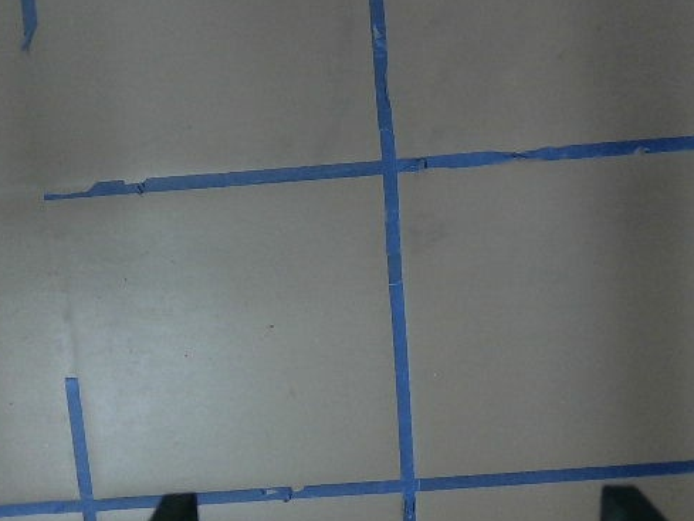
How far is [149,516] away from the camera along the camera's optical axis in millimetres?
505

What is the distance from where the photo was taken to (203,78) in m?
0.467

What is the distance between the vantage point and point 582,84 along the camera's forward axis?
464 millimetres

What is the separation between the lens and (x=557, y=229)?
1.560ft

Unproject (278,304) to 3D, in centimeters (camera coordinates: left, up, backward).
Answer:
(5.0, -3.2, -48.5)

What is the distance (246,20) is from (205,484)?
0.343 meters

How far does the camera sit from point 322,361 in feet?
1.605

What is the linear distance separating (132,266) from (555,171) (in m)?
0.313

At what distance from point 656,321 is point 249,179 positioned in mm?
314

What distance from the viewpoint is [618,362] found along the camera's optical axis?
48.6cm

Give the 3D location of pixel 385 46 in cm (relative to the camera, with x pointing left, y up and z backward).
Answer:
(-2.7, 15.0, -46.3)

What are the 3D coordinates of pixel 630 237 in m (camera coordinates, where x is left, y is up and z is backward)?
(-0.204, 0.016, -0.475)

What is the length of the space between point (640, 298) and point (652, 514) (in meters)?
0.384

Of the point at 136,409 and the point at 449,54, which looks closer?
the point at 449,54

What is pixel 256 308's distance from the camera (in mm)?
486

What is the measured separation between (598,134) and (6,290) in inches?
17.46

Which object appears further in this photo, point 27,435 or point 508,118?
point 27,435

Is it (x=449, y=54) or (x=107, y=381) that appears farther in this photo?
(x=107, y=381)

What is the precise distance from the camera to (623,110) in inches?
18.31

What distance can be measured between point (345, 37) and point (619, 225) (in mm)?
236

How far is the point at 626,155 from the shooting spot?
0.469 m
